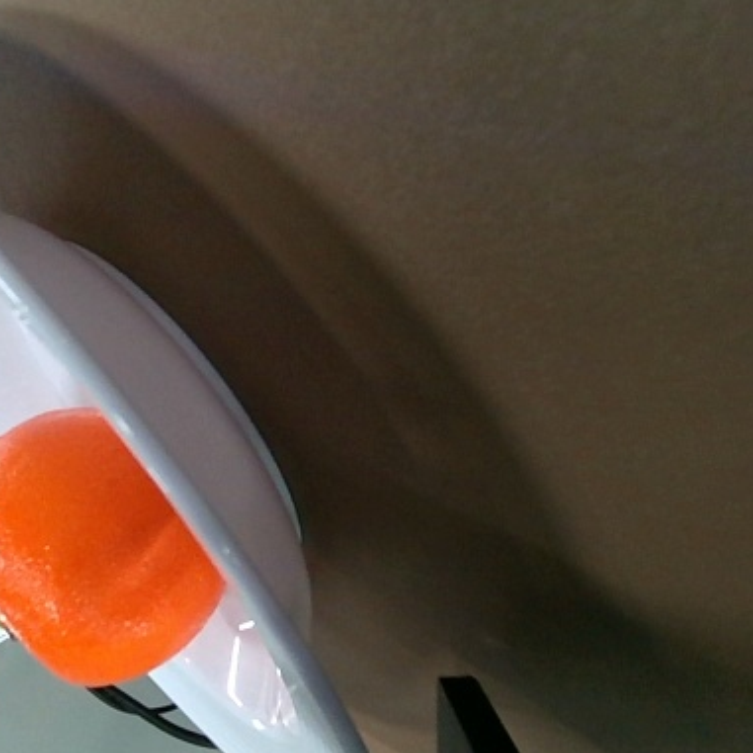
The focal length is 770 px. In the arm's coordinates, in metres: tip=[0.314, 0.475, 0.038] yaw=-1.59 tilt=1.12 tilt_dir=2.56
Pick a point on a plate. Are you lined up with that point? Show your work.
Plate: pixel (6, 289)
Going straight down, the gripper lands at: (335, 573)
Offset right in the picture: about -0.029 m
Offset up in the picture: about 0.103 m
Picture right, in the arm's axes = (cos(yaw), sin(yaw)) = (cos(-1.59), sin(-1.59)) = (-0.019, -1.000)
Picture up, in the arm's axes = (-sin(yaw), cos(yaw)) = (1.000, -0.019)
Move = offset right * picture right + offset up * picture up = -0.029 * (-0.019, -1.000) + 0.103 * (1.000, -0.019) = (0.104, 0.027) m
Goal = tip + move = (0.314, 0.475) + (0.104, 0.027) = (0.418, 0.502) m
Distance to move = sqrt(0.104^2 + 0.027^2) = 0.107 m
Lined up (within 0.02 m)? 0.107 >= 0.02, so no
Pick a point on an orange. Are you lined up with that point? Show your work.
Orange: pixel (68, 536)
Going straight down, the gripper lands at: (335, 573)
Offset right in the picture: about -0.044 m
Offset up in the picture: about 0.013 m
Picture right, in the arm's axes = (cos(yaw), sin(yaw)) = (cos(-1.59), sin(-1.59)) = (-0.019, -1.000)
Picture up, in the arm's axes = (-sin(yaw), cos(yaw)) = (1.000, -0.019)
Move = offset right * picture right + offset up * picture up = -0.044 * (-0.019, -1.000) + 0.013 * (1.000, -0.019) = (0.014, 0.044) m
Goal = tip + move = (0.314, 0.475) + (0.014, 0.044) = (0.328, 0.519) m
Distance to move = sqrt(0.014^2 + 0.044^2) = 0.046 m
Lined up (within 0.02 m)? 0.046 >= 0.02, so no
